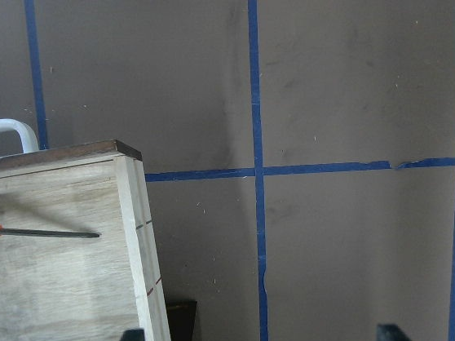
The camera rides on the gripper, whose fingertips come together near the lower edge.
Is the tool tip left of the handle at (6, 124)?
Nope
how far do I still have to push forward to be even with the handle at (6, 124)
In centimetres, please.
14.4 centimetres
